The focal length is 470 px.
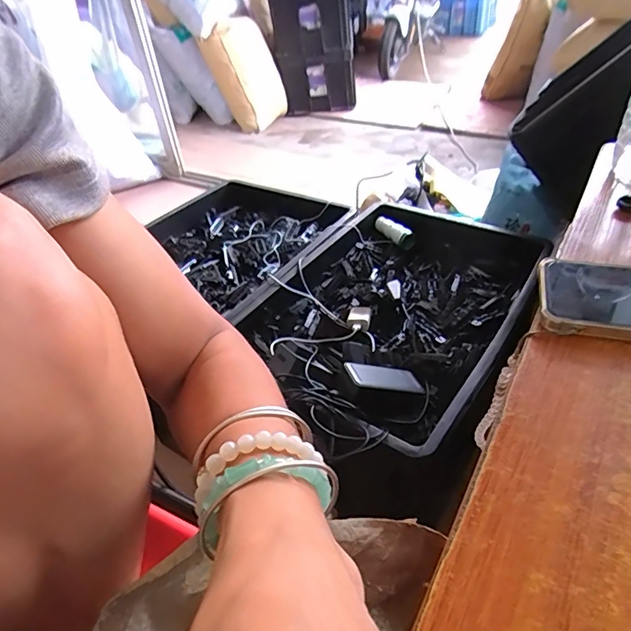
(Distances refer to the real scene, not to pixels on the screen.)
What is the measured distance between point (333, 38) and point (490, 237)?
1.98 m

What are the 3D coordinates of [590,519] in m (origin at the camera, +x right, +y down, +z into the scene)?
(0.137, 0.102, 0.226)

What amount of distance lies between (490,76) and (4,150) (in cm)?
268.6

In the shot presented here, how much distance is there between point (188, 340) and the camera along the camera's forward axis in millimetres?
264

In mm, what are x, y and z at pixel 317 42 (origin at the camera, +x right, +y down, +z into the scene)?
(15, -1428, 2513)

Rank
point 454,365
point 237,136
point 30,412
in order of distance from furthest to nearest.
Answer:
point 237,136
point 454,365
point 30,412

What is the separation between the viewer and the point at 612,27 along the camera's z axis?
4.460 ft

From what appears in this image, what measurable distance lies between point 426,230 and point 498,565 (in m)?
0.91

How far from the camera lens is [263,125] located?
262.9cm

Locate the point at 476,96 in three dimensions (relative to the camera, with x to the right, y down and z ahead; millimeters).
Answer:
(873, -1176, 2531)

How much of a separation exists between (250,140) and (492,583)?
98.84 inches

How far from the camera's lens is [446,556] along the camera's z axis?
220mm

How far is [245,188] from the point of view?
1.26 m

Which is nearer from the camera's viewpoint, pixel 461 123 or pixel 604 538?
pixel 604 538

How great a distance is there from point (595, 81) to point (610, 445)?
752 mm

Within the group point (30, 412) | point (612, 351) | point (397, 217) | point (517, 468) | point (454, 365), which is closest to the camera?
point (30, 412)

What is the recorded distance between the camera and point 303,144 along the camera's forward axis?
92.91 inches

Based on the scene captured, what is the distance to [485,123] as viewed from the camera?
2350 mm

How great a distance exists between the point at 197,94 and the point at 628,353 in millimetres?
2728

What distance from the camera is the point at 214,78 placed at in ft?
8.20

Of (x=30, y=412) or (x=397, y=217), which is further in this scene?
(x=397, y=217)

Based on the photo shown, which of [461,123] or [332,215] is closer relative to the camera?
[332,215]

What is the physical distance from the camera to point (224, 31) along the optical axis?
2413mm
